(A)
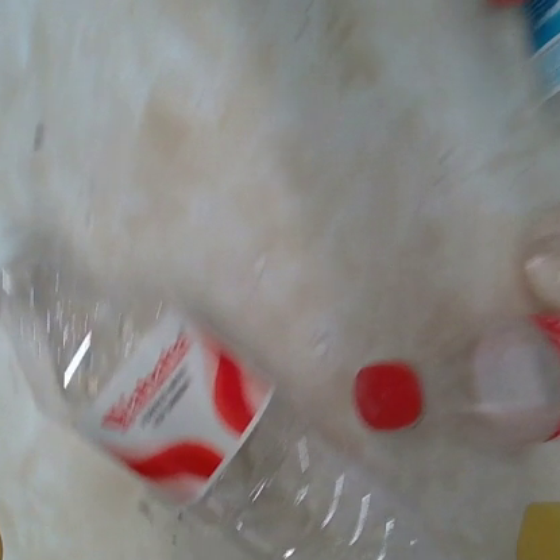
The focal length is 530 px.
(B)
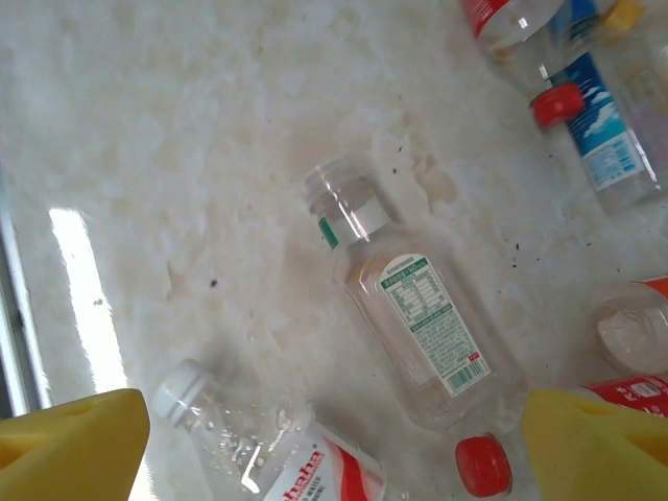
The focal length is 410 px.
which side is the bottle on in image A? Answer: Left.
